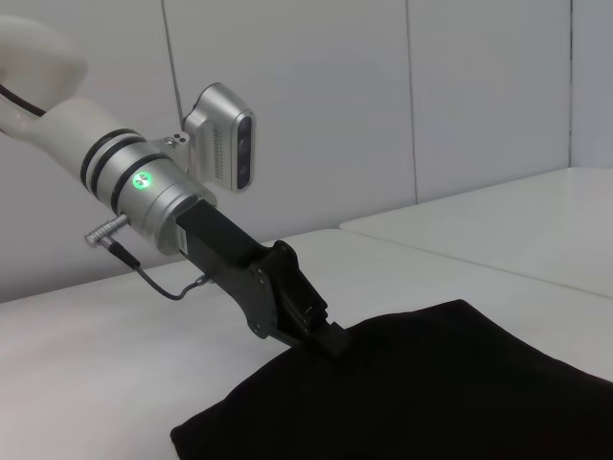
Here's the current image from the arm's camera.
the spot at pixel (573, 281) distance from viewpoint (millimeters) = 574
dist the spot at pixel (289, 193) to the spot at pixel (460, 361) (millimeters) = 519
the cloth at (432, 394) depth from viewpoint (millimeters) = 381
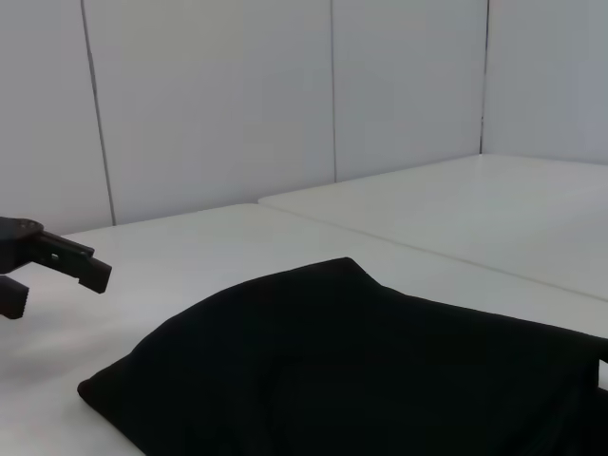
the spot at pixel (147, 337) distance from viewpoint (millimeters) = 425
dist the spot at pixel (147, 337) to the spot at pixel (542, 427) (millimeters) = 270
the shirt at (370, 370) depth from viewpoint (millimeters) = 378
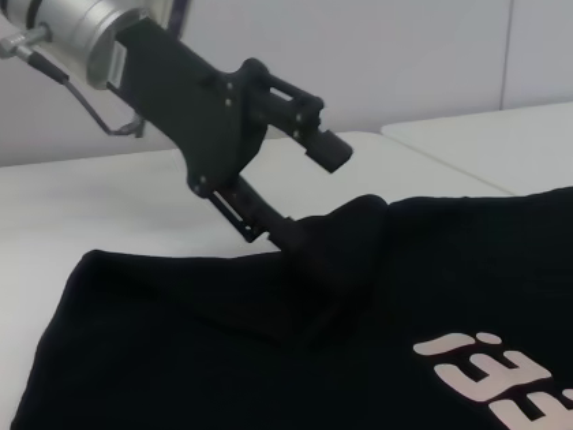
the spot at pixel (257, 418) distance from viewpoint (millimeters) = 391
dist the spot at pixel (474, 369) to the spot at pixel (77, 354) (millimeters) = 207
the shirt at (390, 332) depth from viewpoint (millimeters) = 470
